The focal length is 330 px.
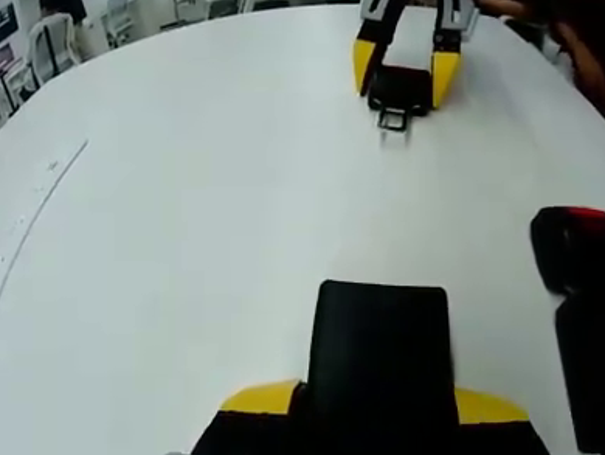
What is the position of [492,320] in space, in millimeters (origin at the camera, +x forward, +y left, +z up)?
(129, -87, -44)

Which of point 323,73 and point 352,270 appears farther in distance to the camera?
point 323,73

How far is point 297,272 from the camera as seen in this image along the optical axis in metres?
0.165

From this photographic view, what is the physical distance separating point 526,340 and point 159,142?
0.307 m

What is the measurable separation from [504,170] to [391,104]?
0.097 m

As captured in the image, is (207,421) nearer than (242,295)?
Yes

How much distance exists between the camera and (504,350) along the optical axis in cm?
11.9

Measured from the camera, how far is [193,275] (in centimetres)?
17.3

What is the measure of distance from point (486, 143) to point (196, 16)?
12.880 feet

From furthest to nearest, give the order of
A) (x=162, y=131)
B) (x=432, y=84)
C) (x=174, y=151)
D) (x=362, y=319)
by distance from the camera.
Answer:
(x=162, y=131), (x=174, y=151), (x=432, y=84), (x=362, y=319)

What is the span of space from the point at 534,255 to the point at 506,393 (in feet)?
0.264

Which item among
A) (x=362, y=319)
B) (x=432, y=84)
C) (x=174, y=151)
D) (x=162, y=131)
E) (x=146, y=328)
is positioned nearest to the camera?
(x=362, y=319)

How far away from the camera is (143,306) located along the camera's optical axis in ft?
0.543

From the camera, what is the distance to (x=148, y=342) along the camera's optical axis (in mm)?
151

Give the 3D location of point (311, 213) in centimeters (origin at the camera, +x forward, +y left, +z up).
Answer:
(18.8, -0.5, 0.8)

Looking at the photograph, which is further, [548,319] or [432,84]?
[432,84]

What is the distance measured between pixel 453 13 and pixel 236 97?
211 mm

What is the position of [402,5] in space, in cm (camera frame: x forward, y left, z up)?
(24.0, -8.0, 20.5)

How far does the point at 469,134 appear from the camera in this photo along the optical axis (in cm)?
21.7

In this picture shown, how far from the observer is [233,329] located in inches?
5.90

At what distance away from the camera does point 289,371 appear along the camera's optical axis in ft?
0.437

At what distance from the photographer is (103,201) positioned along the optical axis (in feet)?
0.762

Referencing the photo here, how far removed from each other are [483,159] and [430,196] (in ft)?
0.192
